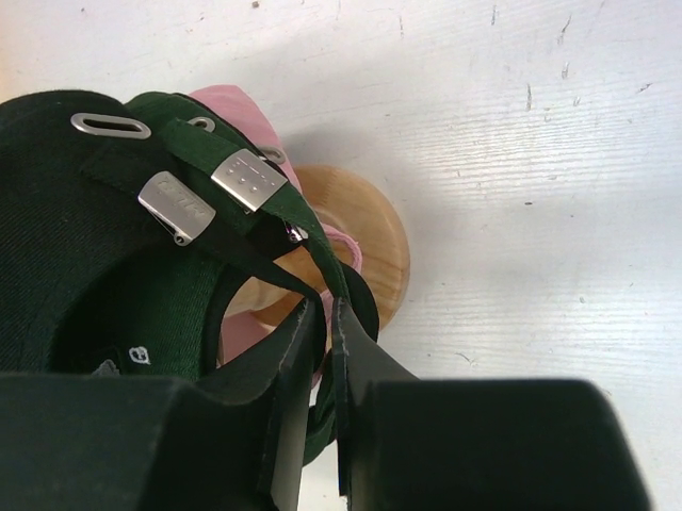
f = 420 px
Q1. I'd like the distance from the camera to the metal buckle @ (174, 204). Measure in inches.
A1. 5.3 inches

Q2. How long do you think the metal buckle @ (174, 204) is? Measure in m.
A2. 0.024 meters

